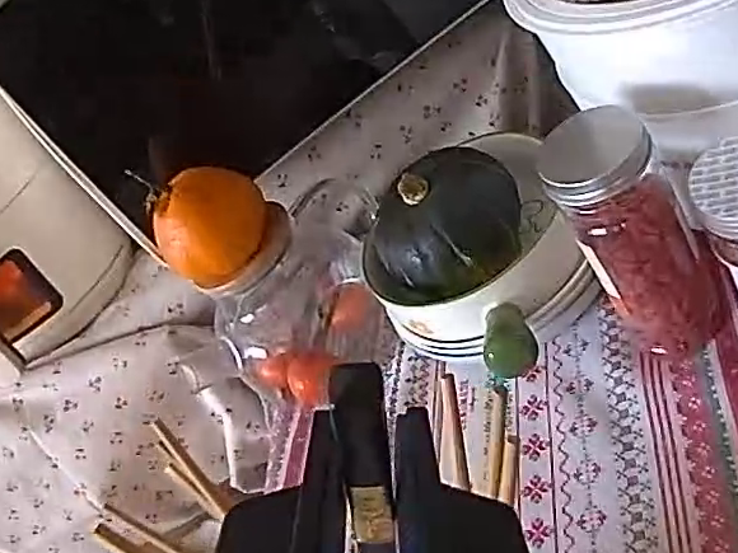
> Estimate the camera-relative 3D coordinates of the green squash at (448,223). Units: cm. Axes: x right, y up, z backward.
(5.1, 1.4, -50.0)
